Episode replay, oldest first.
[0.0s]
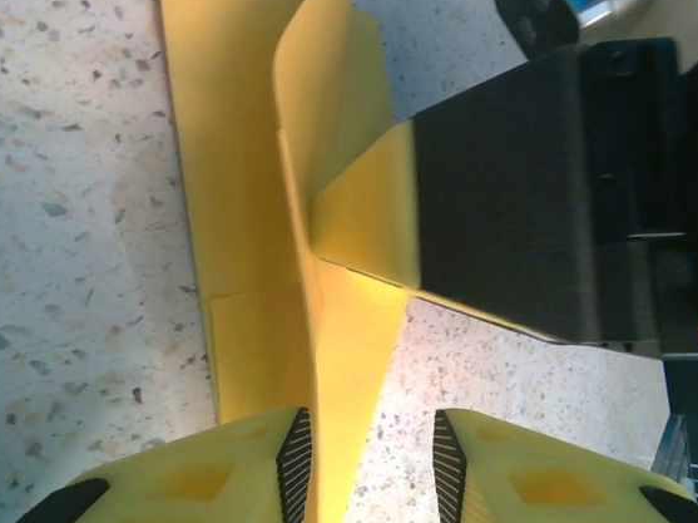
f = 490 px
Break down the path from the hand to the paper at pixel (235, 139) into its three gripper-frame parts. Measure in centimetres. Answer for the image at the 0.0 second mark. left: 3.8 cm; up: 4.0 cm; forward: 6.3 cm
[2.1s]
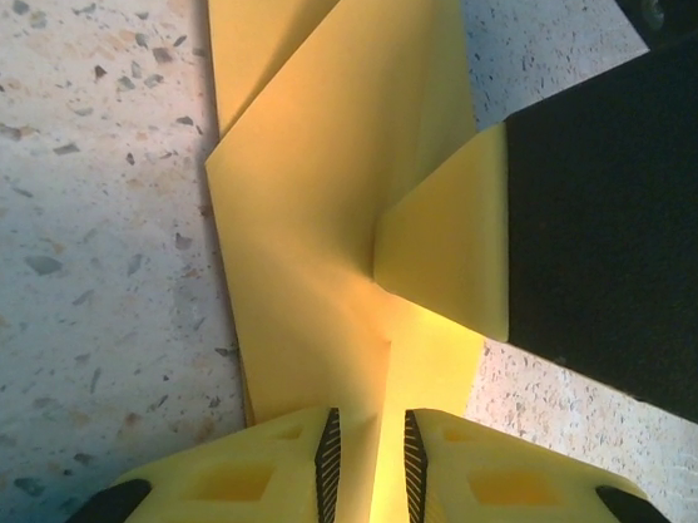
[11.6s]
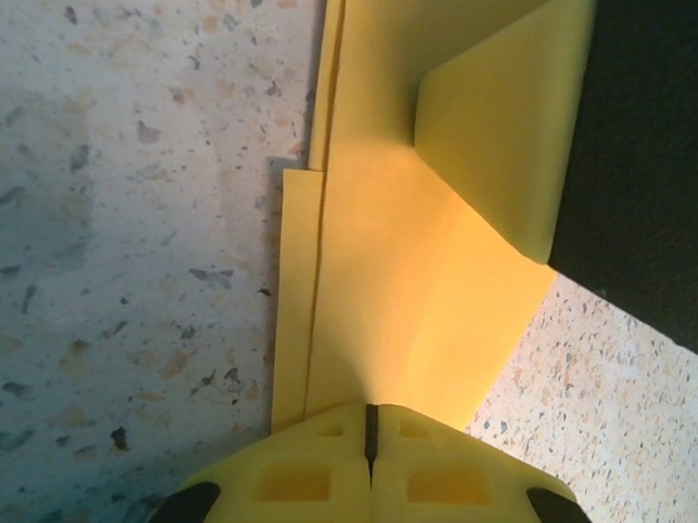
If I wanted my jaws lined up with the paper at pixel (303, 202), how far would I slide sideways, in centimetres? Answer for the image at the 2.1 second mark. left: 1.5 cm
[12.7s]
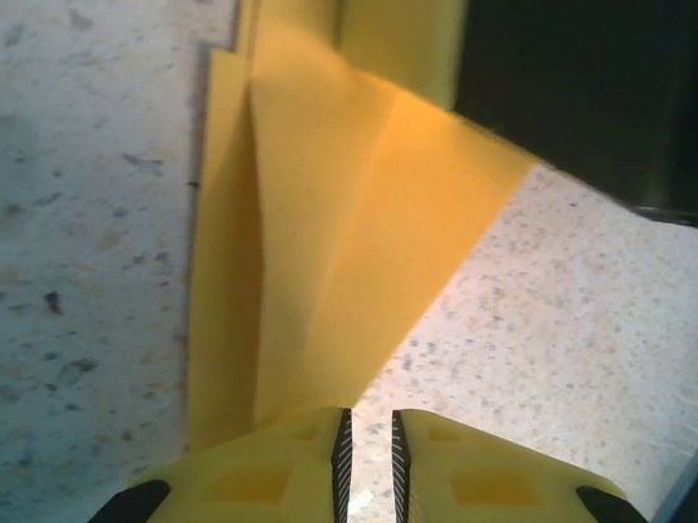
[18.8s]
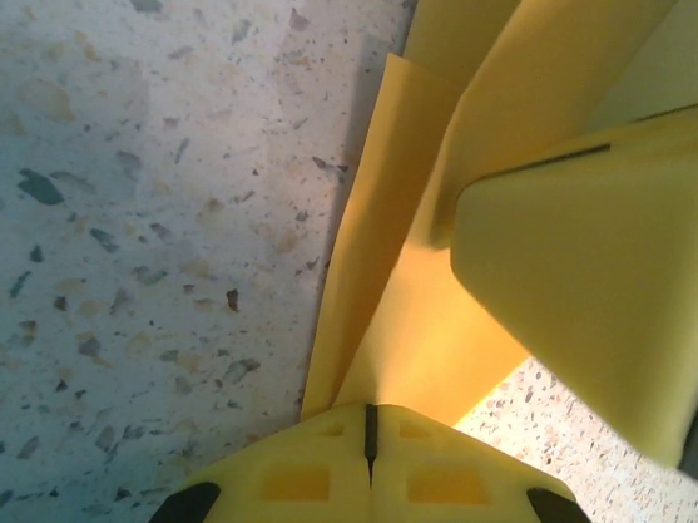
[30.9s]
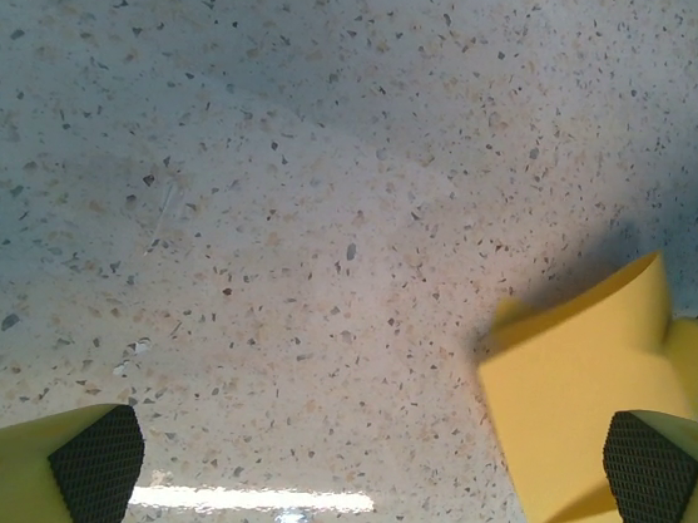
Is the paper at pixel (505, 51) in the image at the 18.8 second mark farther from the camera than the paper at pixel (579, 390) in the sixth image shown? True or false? false
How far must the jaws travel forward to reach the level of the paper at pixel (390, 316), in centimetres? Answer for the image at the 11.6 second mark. 1.3 cm
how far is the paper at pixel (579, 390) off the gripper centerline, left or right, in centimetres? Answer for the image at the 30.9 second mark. right: 8.3 cm
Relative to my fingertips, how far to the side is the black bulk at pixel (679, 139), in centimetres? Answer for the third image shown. right: 3.3 cm
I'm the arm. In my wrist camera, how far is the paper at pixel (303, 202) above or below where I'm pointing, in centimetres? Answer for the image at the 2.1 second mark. up: 3.6 cm
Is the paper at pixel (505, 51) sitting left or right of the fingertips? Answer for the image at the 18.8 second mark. right
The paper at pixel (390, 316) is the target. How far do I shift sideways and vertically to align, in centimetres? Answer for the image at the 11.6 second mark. right: 0.3 cm; up: 1.8 cm
